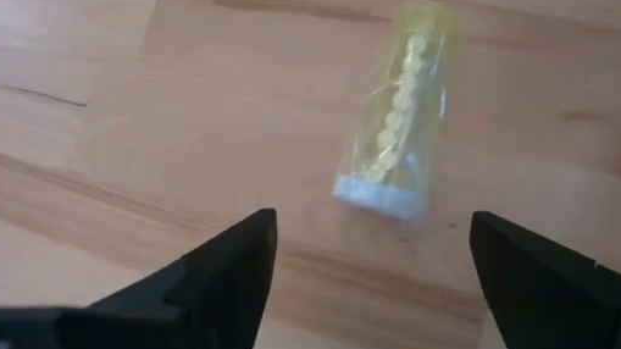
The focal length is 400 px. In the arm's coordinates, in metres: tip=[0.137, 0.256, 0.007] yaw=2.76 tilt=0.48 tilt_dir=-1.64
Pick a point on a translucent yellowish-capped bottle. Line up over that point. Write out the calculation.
Translucent yellowish-capped bottle: pixel (382, 182)
Going straight down, the gripper lands at: (380, 218)
Error right in the picture ≈ 0.001 m
Error up in the picture ≈ 0.012 m
Picture right, in the arm's axes = (cos(yaw), sin(yaw)) = (cos(2.76), sin(2.76)) = (-0.928, 0.372)
Picture up, in the arm's axes = (-sin(yaw), cos(yaw)) = (-0.372, -0.928)
Move = error right * picture right + error up * picture up = 0.001 * (-0.928, 0.372) + 0.012 * (-0.372, -0.928) = (-0.005, -0.011) m
New position = tip + move = (0.137, 0.256) + (-0.005, -0.011) = (0.132, 0.245) m
Distance to move = sqrt((-0.005)^2 + (-0.011)^2) = 0.012 m
Lined up already (within 0.02 m)? 0.012 < 0.02, so yes
